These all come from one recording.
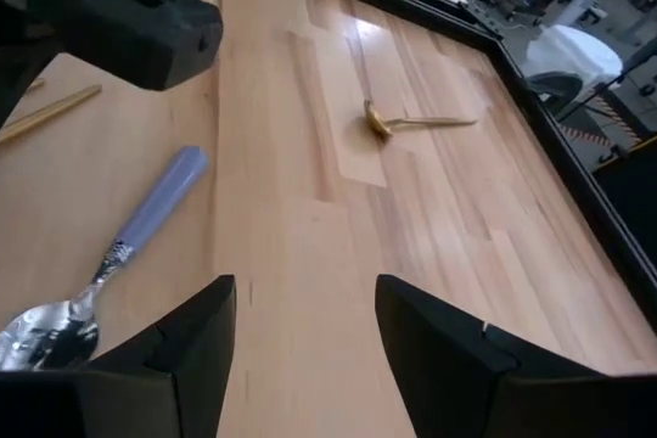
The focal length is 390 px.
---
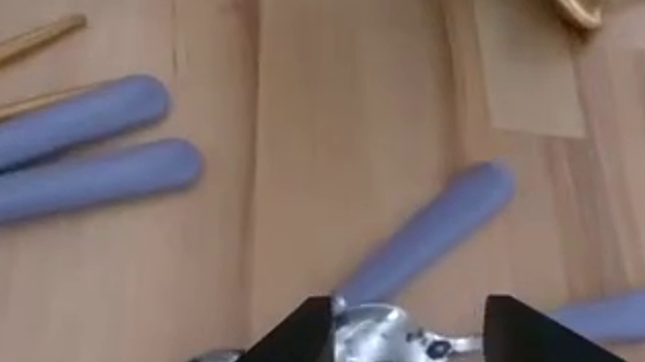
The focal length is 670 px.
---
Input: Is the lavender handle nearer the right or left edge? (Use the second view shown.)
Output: right
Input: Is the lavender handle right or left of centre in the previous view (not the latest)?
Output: left
